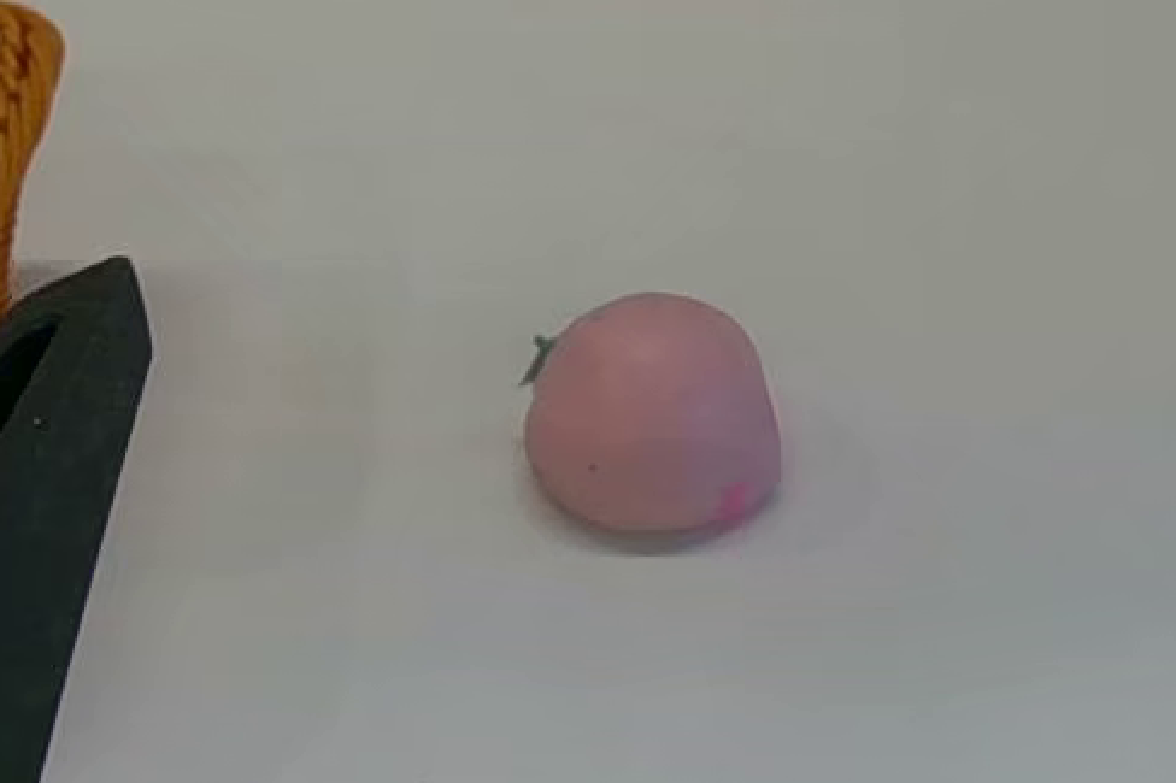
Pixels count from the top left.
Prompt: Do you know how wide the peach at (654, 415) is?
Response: 5.8 cm

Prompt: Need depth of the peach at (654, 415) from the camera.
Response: 34.5 cm

